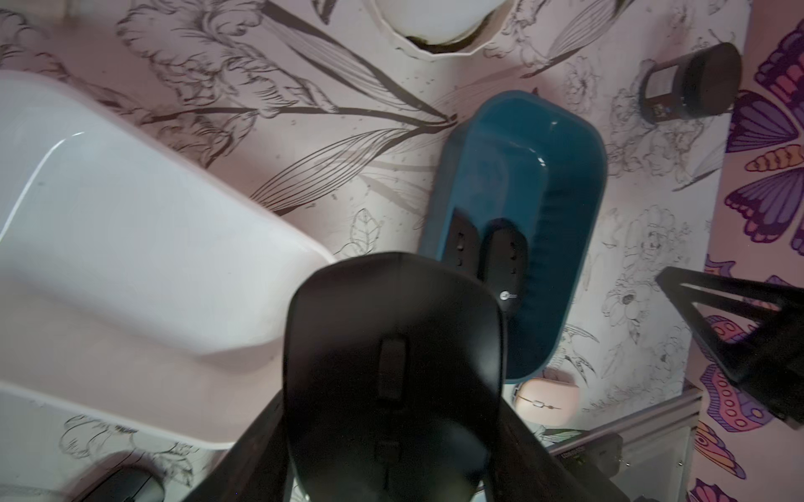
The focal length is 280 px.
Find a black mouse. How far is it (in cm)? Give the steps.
Pixel: (395, 331)
Edge pixels: (284, 377), (503, 377)
Size in pixels = 503 − 284 = 219 px
Physical size ≈ 5.8 cm
Depth = focal length × physical size ÷ size in pixels = 280 × 5.8 ÷ 219 = 7.4 cm
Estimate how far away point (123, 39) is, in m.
0.203
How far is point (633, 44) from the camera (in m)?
0.338
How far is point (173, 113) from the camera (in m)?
0.219
